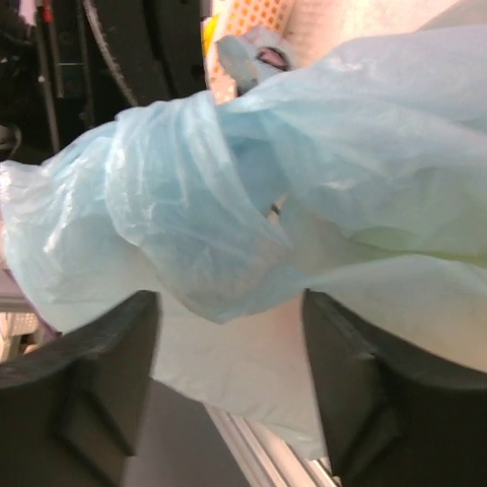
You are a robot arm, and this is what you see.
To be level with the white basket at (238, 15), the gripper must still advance 34.2 cm.
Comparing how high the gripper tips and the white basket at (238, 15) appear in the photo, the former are lower.
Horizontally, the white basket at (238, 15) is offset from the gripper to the right.
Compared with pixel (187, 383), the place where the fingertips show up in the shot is higher.
